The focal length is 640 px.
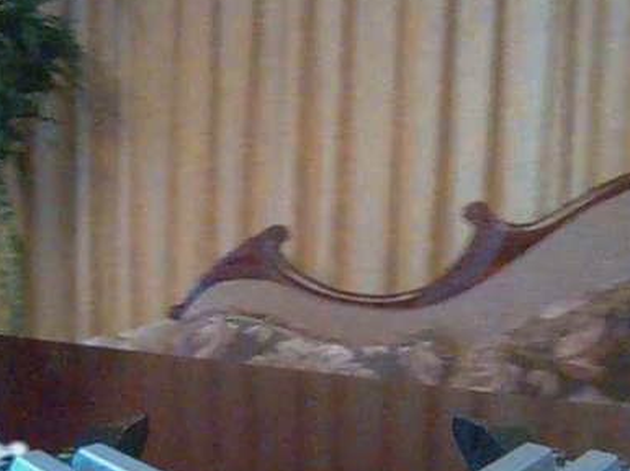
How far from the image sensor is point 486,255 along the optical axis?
172.5 centimetres

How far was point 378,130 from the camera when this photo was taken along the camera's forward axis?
2.305 m

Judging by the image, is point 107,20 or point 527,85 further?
point 107,20

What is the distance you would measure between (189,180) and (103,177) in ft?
1.276

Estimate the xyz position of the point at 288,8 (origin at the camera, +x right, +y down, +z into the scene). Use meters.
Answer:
(-0.098, -0.822, 2.389)

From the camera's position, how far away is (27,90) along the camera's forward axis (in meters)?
2.132

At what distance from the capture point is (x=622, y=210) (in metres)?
1.598

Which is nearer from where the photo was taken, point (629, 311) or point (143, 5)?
point (629, 311)

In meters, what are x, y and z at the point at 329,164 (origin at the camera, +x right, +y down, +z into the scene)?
(0.051, -0.255, 2.360)

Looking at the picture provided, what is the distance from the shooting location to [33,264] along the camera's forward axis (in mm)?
2773

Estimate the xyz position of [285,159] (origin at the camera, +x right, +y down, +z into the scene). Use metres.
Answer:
(-0.112, -0.280, 2.408)

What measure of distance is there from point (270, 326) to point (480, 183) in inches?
37.25

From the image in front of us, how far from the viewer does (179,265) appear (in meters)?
2.601

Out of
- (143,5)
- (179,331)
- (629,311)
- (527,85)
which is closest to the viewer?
(629,311)

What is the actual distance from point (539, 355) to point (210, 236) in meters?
1.478

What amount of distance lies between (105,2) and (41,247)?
1070mm

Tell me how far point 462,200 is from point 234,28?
106.8cm

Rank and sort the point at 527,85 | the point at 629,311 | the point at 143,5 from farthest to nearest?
1. the point at 143,5
2. the point at 527,85
3. the point at 629,311

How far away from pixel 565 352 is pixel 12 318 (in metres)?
1.725

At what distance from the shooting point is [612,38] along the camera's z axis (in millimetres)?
2109

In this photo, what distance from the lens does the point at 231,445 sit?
1.380ft

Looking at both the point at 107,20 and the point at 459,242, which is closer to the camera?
the point at 459,242

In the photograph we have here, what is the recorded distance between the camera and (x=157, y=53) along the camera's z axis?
2555mm
